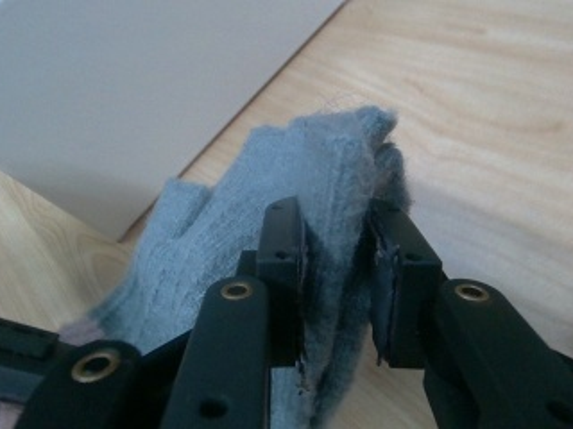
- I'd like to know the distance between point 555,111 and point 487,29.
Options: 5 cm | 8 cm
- 8 cm
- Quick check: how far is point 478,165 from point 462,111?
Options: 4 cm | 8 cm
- 4 cm
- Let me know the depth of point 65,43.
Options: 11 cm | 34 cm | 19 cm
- 19 cm
